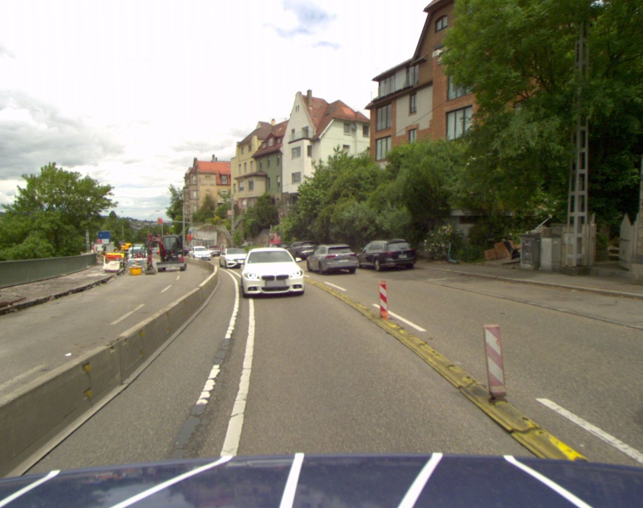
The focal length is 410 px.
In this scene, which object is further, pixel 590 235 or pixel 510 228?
pixel 510 228

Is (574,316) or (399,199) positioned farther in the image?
(399,199)

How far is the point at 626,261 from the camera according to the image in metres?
12.4

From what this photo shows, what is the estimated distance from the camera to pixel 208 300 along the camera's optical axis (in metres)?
11.1

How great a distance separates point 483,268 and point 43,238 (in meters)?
32.2

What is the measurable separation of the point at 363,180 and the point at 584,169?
20566mm

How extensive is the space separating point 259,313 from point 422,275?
31.5ft

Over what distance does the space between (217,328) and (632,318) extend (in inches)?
311

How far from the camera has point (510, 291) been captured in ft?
39.2

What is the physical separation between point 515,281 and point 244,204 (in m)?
62.2

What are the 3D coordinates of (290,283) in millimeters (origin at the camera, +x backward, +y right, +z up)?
(-11593, -931, -843)

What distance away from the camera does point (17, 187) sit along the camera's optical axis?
32778mm

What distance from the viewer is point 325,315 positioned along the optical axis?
935cm

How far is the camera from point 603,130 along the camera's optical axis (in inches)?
506

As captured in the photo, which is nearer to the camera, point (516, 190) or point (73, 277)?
point (516, 190)

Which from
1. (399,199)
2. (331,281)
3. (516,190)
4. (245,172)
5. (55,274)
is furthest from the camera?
(245,172)

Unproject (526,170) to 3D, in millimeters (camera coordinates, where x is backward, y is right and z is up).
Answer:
(-13156, 6397, 2626)

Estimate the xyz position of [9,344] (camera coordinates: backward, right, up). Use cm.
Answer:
(-746, -595, -171)

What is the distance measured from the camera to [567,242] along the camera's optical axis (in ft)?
45.2

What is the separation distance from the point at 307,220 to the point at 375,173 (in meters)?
10.0

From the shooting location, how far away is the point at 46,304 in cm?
1318

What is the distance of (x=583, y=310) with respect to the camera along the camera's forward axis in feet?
28.9

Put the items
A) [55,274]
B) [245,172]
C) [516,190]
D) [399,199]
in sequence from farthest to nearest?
1. [245,172]
2. [399,199]
3. [55,274]
4. [516,190]
